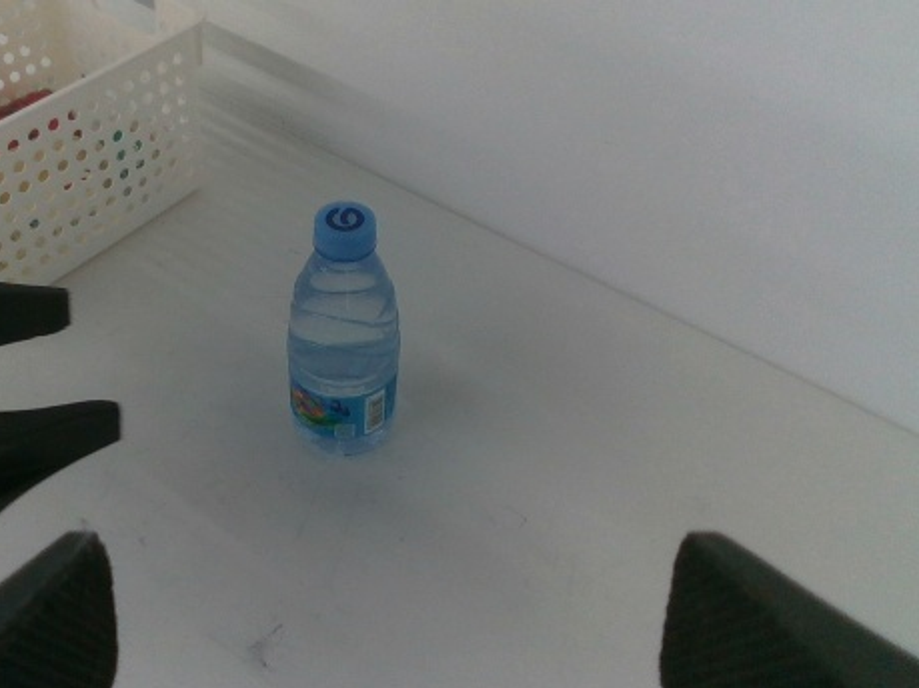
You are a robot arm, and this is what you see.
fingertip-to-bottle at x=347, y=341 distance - 363 mm
